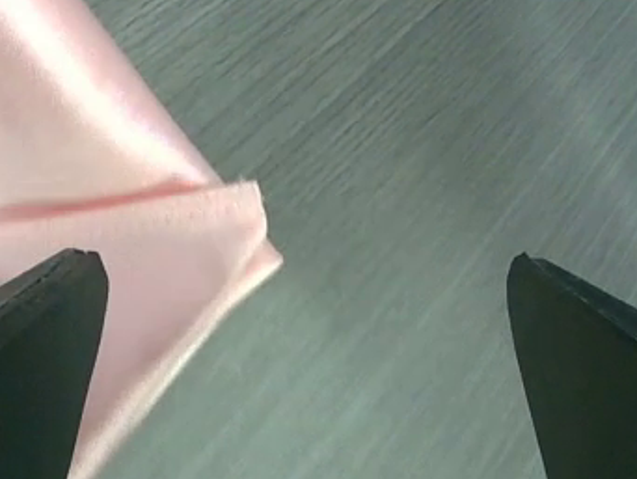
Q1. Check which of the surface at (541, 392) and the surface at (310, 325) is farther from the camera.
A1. surface at (310, 325)

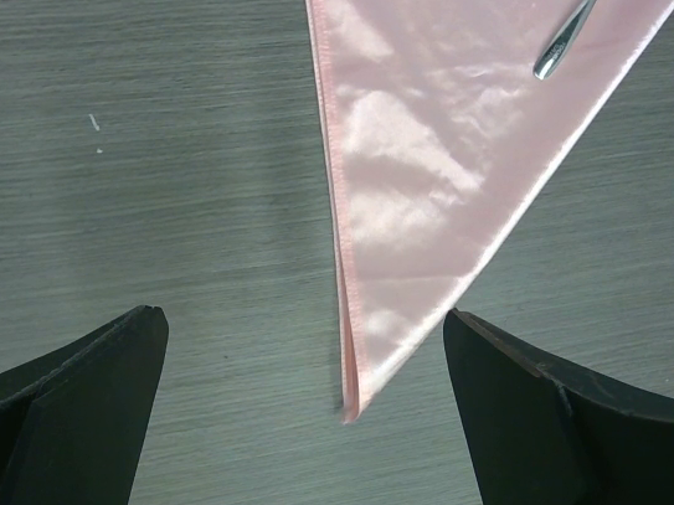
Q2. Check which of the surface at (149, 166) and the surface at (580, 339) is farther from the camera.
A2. surface at (580, 339)

